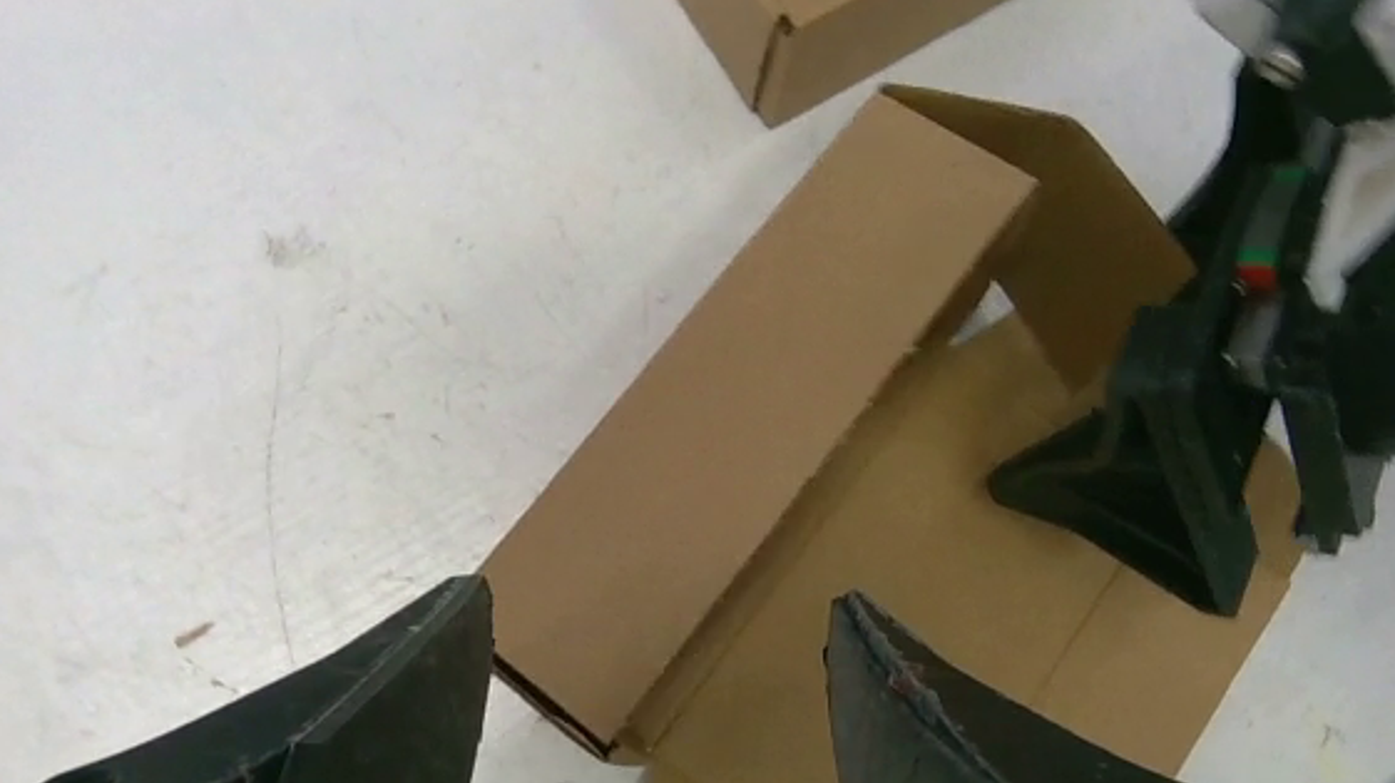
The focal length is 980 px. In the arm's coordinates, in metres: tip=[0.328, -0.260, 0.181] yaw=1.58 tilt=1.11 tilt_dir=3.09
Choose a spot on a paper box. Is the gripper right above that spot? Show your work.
Paper box: pixel (796, 458)
Spot straight below the gripper: (632, 639)
Offset right in the image ≈ 0.036 m
Offset up in the image ≈ 0.041 m
Image right, in the arm's axes = (cos(yaw), sin(yaw)) = (cos(1.58), sin(1.58)) = (-0.009, 1.000)
Image up, in the arm's axes = (-sin(yaw), cos(yaw)) = (-1.000, -0.009)
Move = offset right · image right + offset up · image up = 0.036 · (-0.009, 1.000) + 0.041 · (-1.000, -0.009) = (-0.041, 0.036) m
New position = tip + move = (0.328, -0.260) + (-0.041, 0.036) = (0.287, -0.224) m
Length of the move = √((-0.041)² + 0.036²) = 0.055 m
Lined up (within 0.02 m)? 0.055 ≥ 0.02, so no
